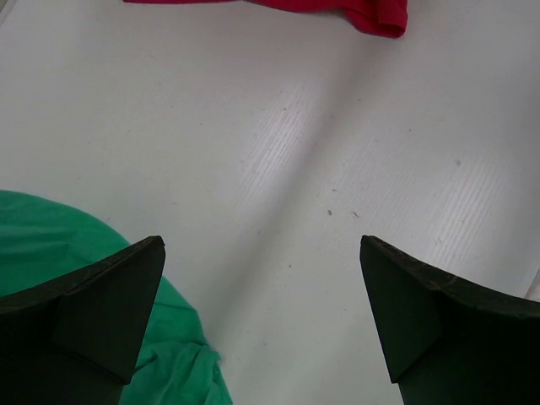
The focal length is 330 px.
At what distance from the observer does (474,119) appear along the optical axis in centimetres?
34.7

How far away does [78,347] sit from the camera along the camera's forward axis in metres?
0.08

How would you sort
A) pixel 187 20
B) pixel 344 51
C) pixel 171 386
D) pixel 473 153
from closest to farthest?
pixel 171 386 < pixel 473 153 < pixel 344 51 < pixel 187 20

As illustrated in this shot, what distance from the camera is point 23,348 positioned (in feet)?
0.21

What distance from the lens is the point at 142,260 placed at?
0.12 meters

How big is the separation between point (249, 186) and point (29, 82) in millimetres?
322

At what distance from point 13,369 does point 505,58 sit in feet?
1.50

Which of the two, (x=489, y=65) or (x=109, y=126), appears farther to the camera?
(x=109, y=126)

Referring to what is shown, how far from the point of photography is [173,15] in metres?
0.41

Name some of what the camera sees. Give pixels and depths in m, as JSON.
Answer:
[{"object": "green garment", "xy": [42, 245], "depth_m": 0.333}]

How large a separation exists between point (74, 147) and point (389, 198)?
14.73 inches

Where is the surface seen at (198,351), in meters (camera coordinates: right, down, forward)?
(-0.074, 0.144, 0.328)

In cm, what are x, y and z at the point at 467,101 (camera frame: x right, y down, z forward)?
(20.8, -11.3, 35.0)

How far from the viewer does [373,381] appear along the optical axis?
326mm

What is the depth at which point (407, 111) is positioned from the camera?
0.36 meters

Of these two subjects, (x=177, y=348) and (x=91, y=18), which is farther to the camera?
(x=91, y=18)

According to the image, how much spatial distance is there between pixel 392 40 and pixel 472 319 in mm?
382

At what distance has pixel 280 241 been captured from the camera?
1.163 feet
